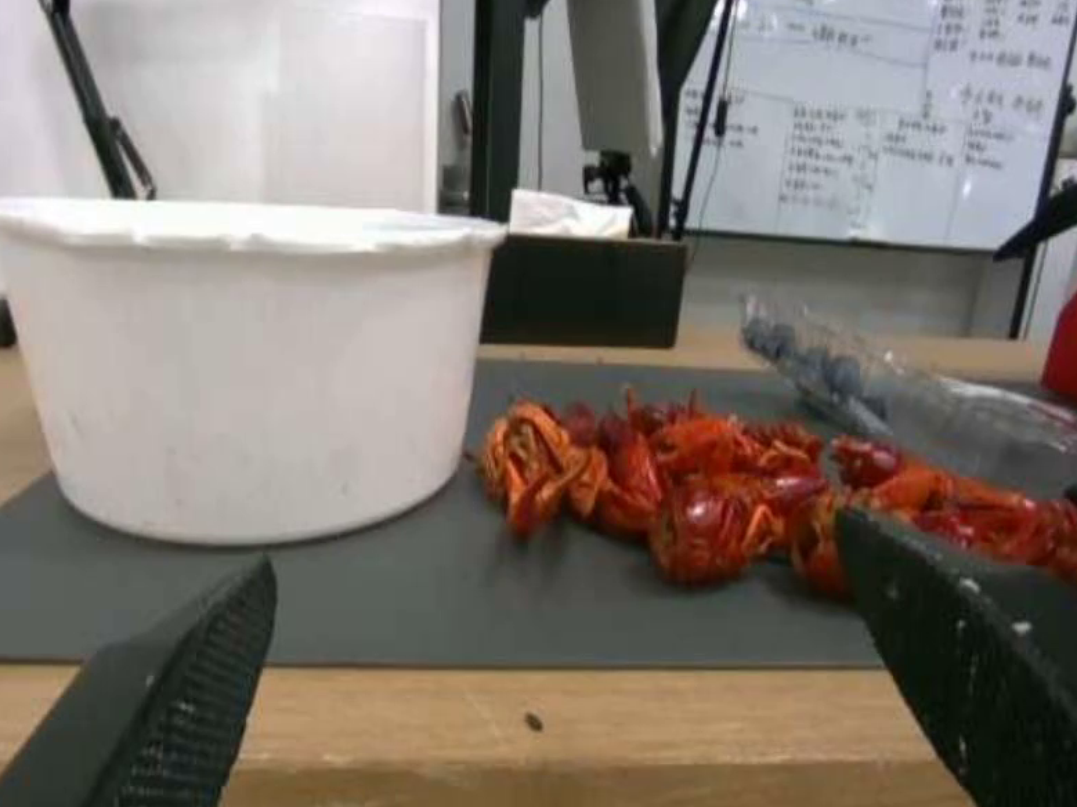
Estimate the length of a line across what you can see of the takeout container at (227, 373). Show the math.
Actual size: about 17.8 cm
Edge pixels: (26, 366), (471, 383)
Size in the image = sqrt((471 - 26)^2 + (383 - 366)^2) = 445 px
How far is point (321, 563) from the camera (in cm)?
26.0
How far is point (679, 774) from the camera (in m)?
0.19
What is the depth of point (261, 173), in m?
0.74
